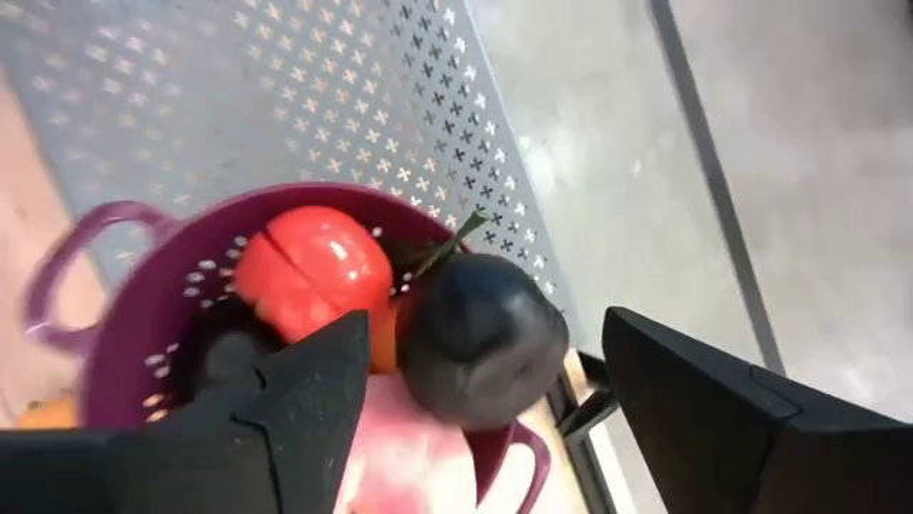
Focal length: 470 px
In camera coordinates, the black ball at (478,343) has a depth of 5 inches.
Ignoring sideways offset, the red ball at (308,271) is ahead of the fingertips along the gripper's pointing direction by 2 inches.
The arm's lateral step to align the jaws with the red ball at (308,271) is 2 inches left.
